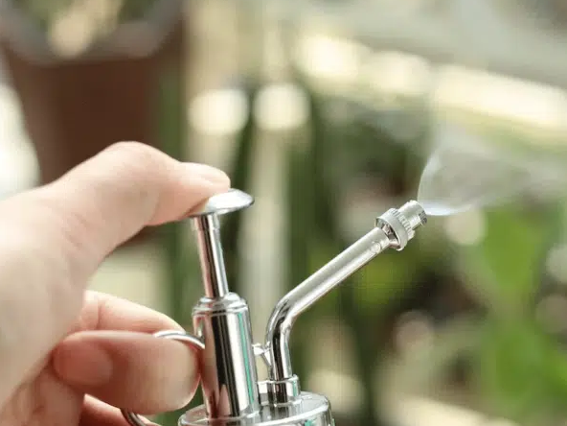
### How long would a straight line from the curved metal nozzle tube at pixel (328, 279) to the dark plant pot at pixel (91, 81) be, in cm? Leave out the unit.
95.1

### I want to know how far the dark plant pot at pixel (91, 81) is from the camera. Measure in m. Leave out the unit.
1.319

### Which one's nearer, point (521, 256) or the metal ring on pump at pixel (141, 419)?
metal ring on pump at pixel (141, 419)

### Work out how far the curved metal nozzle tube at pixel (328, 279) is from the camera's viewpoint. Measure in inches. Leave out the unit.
15.7

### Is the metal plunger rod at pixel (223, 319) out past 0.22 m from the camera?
Yes

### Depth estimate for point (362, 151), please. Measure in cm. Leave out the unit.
120.6

